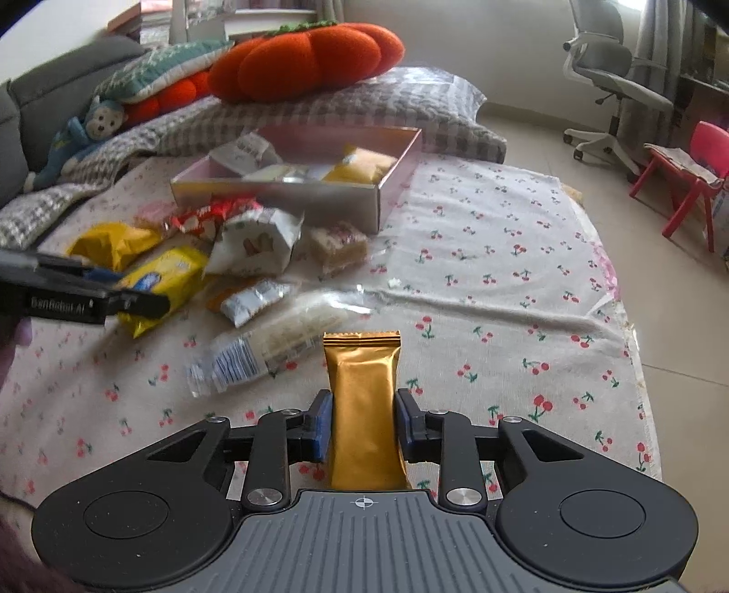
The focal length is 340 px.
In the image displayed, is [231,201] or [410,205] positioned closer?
[231,201]

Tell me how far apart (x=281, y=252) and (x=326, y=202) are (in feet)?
0.24

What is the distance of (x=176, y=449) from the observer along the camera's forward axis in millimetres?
72

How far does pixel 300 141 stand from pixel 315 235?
0.27 meters

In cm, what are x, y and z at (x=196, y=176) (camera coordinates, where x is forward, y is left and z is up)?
(36.0, 21.1, 17.2)

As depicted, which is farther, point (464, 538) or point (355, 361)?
point (355, 361)

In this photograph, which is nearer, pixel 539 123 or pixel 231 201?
pixel 231 201

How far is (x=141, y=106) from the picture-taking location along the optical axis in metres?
0.61

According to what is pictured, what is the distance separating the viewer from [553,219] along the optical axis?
31.5cm

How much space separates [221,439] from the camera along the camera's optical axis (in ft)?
0.26

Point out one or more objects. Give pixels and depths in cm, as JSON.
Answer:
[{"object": "gold snack bar", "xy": [363, 402], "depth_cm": 13.3}]

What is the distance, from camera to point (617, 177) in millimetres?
1229

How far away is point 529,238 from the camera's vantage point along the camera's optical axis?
288 millimetres

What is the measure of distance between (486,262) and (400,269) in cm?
7.2

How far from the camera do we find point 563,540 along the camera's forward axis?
0.04 m

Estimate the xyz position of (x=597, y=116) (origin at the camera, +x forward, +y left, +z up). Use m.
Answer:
(1.556, -1.521, 1.303)

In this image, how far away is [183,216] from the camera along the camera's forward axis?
282 mm

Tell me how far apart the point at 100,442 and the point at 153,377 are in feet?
0.20
